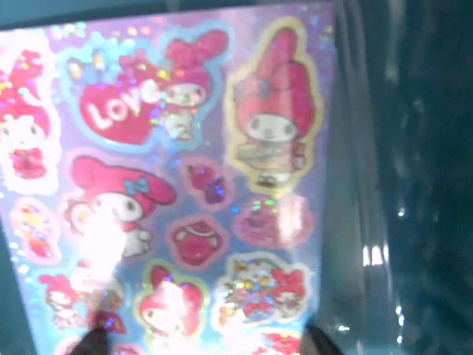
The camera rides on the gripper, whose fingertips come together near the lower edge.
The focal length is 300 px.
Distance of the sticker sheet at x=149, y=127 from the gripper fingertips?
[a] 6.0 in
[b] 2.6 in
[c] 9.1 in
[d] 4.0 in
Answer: [b] 2.6 in
